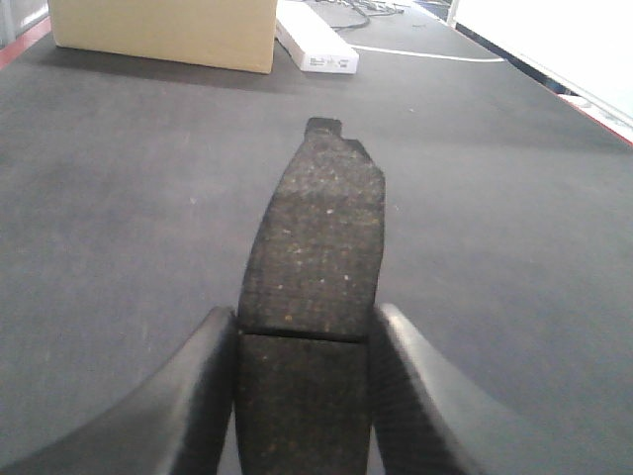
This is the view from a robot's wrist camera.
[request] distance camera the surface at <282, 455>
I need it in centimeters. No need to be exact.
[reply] 12 cm
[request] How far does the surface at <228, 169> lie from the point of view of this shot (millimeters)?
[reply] 676 mm
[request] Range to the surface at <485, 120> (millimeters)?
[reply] 998 mm
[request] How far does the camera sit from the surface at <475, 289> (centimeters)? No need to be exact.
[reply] 53 cm
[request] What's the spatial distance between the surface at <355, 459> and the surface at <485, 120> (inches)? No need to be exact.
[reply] 39 in
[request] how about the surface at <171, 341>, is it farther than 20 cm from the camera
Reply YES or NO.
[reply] YES
